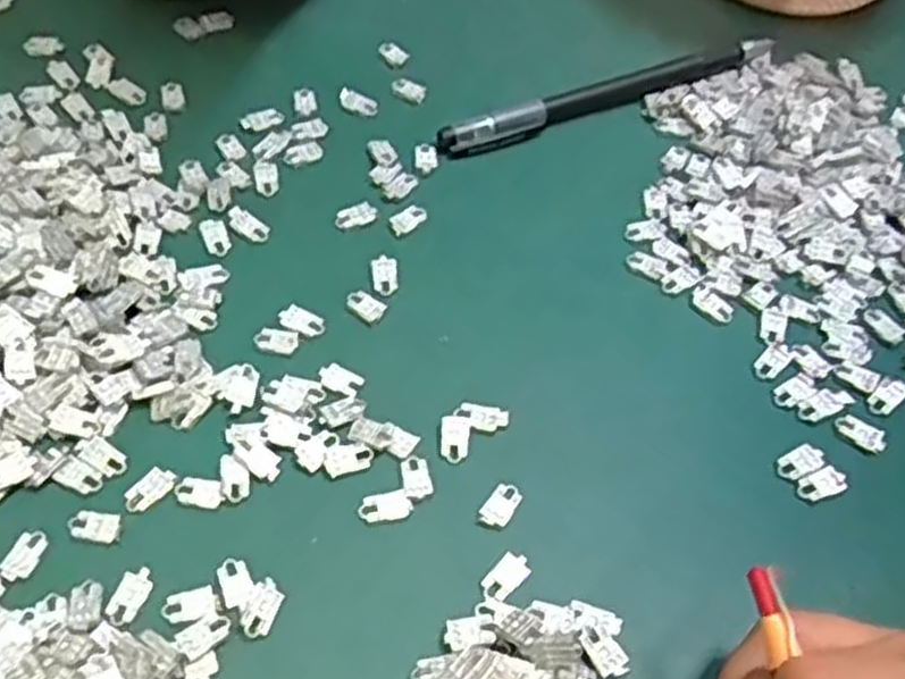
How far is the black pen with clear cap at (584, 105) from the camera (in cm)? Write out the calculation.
Edge pixels: (437, 148), (769, 48)
Actual size ≈ 14.1 cm
Size in the image = √((769 − 437)² + (148 − 48)²) = 347 px
Focal length ≈ 890 px
Distance from the camera = focal length × actual size ÷ size in the image = 890 × 14.1 ÷ 347 = 36.2 cm
